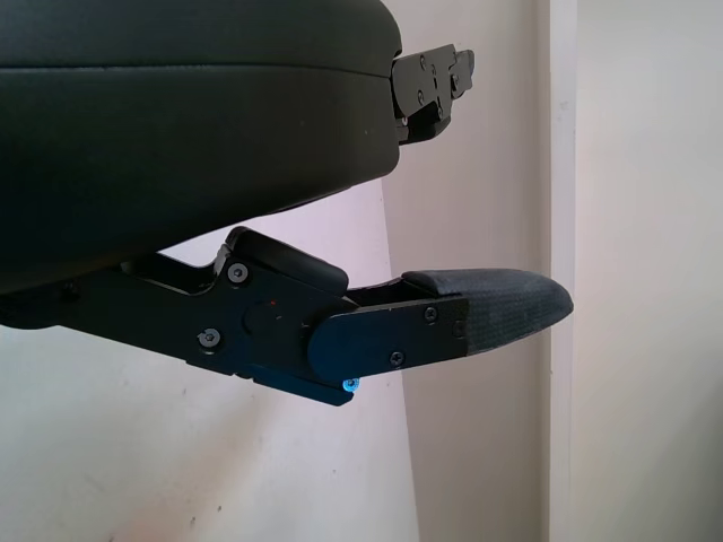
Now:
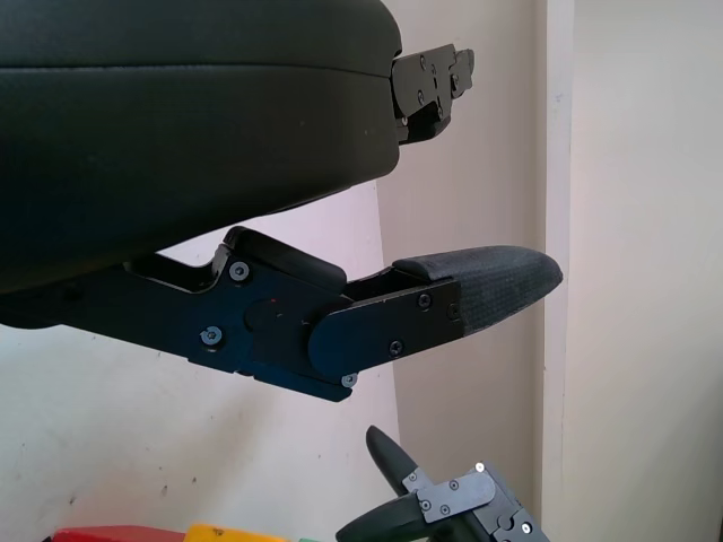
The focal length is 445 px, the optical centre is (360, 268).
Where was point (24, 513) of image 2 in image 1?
out of view
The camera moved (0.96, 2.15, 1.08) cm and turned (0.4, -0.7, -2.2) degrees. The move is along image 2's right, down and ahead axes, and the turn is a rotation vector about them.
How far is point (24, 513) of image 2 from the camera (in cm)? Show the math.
In image 1: out of view, so can't triangulate
Depth by eye ≈ 18.4 cm
